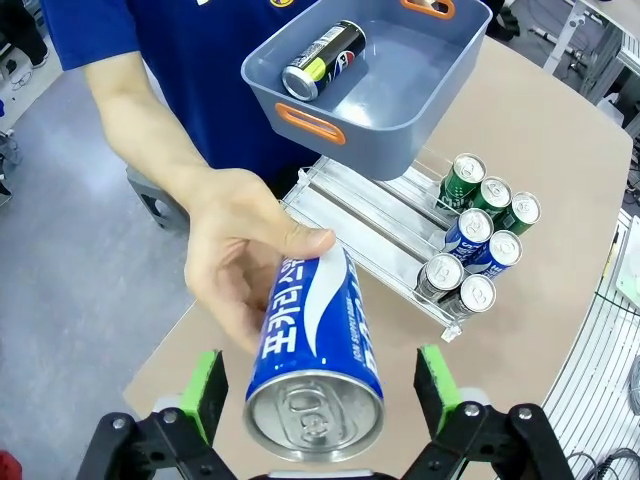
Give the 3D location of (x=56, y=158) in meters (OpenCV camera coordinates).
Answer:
(-1.687, -0.537, 1.805)

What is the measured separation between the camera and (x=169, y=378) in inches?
21.50

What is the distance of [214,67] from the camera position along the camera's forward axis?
0.45 meters

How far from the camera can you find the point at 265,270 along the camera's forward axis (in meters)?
0.26

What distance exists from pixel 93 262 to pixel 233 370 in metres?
1.43

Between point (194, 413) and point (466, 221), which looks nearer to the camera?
point (194, 413)

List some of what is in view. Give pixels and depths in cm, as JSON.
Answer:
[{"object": "black can", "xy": [326, 58], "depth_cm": 37.9}]

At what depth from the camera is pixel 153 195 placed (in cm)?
128.3

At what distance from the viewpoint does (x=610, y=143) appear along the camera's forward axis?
673 millimetres

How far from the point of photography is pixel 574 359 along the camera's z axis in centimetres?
64.2

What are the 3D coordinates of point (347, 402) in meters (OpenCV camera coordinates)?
(0.011, 0.066, 0.139)

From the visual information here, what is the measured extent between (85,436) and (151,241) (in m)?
1.02

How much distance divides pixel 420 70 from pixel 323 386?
416 millimetres

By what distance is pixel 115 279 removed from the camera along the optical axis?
1.52 metres

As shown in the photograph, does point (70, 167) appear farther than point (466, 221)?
Yes

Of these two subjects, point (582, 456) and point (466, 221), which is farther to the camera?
point (582, 456)

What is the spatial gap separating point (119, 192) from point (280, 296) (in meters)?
1.86

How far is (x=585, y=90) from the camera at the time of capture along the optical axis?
5.225 feet
